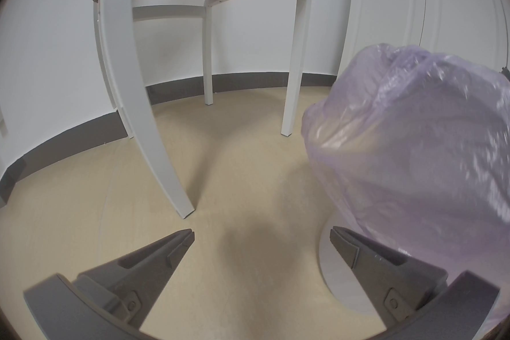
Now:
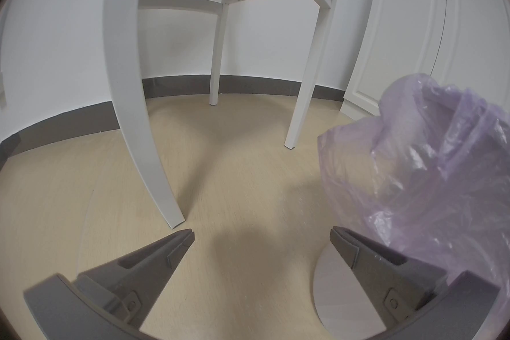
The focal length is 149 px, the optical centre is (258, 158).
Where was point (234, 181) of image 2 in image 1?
[237, 170]
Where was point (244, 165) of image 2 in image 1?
[244, 156]
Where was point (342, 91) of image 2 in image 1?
[334, 76]
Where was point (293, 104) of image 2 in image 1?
[285, 93]
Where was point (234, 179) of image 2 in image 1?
[236, 169]
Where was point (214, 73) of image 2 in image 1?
[206, 74]
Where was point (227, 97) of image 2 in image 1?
[222, 95]
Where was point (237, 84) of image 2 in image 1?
[229, 82]
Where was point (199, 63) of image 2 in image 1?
[190, 66]
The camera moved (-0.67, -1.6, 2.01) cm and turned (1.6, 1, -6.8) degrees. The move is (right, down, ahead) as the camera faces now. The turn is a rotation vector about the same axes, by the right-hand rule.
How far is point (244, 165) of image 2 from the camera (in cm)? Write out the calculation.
In image 1: (244, 156)
Lens distortion: small
Without the rotation = (244, 156) rotated by (-1.6, -1, 6.8) degrees = (241, 158)
Disparity in y = 158 - 165 = -7 px, too small to triangulate
Depth ~ 32.5 cm
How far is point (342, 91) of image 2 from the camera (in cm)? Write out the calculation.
In image 1: (334, 76)
Lens distortion: too large to triangulate
Depth ~ 100.9 cm
